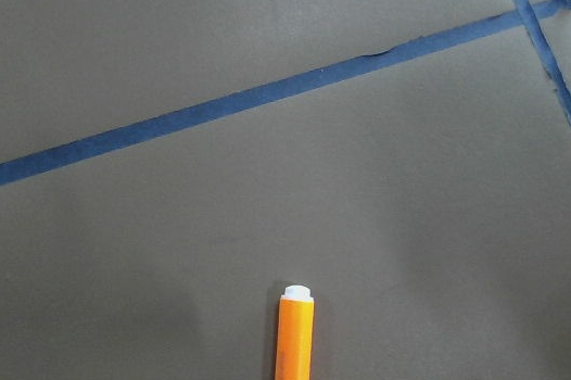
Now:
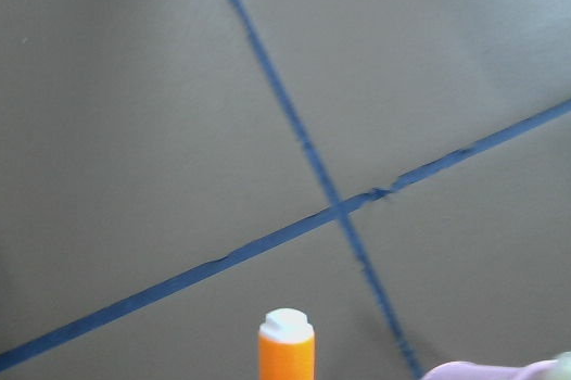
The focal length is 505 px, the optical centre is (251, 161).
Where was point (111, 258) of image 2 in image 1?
[246, 37]
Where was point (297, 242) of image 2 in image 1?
[476, 46]
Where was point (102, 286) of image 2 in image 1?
[235, 68]
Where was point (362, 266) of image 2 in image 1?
[554, 85]
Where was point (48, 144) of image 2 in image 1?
out of view
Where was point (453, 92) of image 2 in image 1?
out of view
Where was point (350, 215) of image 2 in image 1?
[540, 22]
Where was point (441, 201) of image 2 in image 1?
out of view
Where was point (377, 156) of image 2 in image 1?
out of view
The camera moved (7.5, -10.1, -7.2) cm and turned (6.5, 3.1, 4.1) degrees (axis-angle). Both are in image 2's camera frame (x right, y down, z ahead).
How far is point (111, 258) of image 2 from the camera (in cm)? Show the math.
Match in image 1: (246, 37)
Lens distortion: small
Corrected for the turn = (246, 37) rotated by (-6.5, -3.1, -4.1) degrees = (212, 98)
Parallax in y = 98 - 258 = -160 px
Pixels from centre = 98 - 161 = -63 px
Depth = (focal length * move down - pixels from centre * move ahead) / parallax = (505 * (-10.1) - (-63) * (-7.2)) / (-160) = (-5100.5 - 453.6) / (-160) = -5554.1 / (-160) = 34.7 cm
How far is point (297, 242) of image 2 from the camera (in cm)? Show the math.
Match in image 1: (476, 46)
Lens distortion: small
Corrected for the turn = (476, 46) rotated by (-6.5, -3.1, -4.1) degrees = (433, 93)
Parallax in y = 93 - 242 = -149 px
Pixels from centre = 93 - 161 = -68 px
Depth = (focal length * move down - pixels from centre * move ahead) / parallax = (505 * (-10.1) - (-68) * (-7.2)) / (-149) = (-5100.5 - 489.6) / (-149) = -5590.1 / (-149) = 37.5 cm
